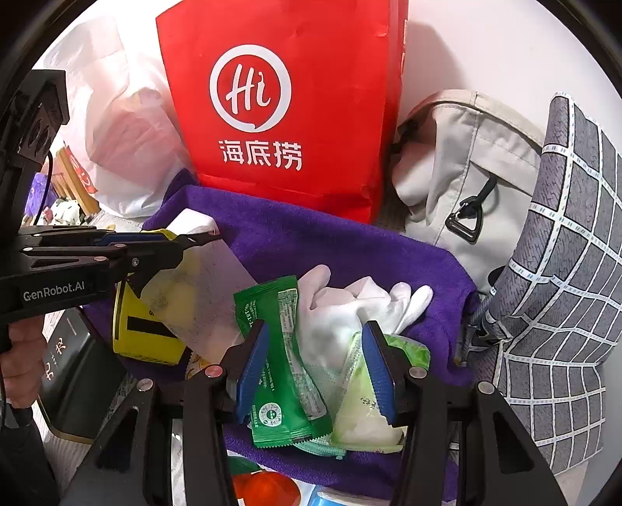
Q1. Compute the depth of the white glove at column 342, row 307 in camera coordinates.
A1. approx. 0.148m

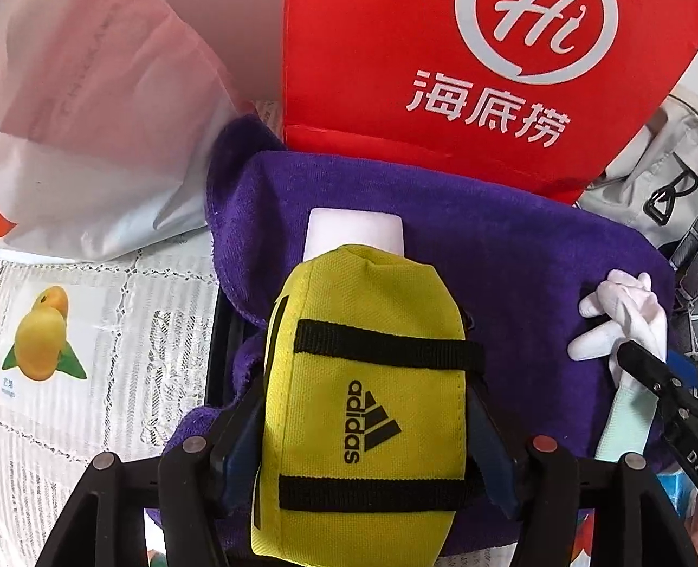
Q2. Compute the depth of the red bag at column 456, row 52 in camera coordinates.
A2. approx. 0.122m

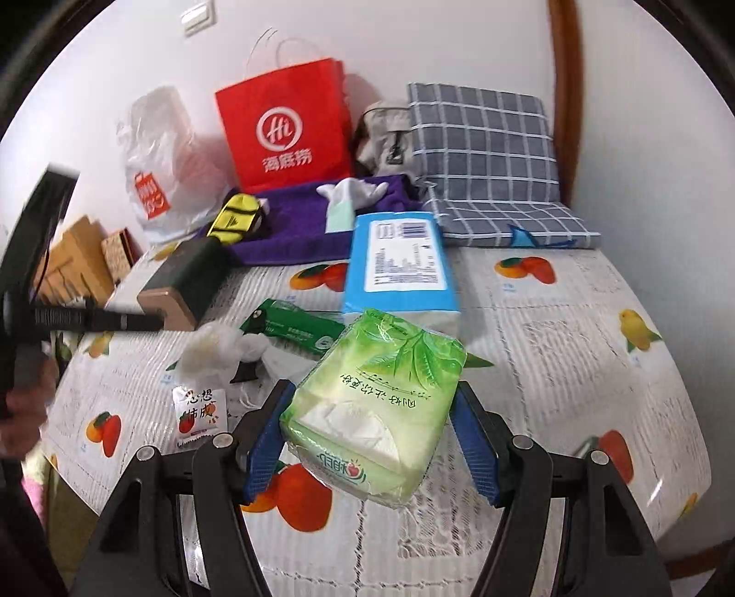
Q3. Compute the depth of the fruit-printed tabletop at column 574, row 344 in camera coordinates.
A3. approx. 0.225m

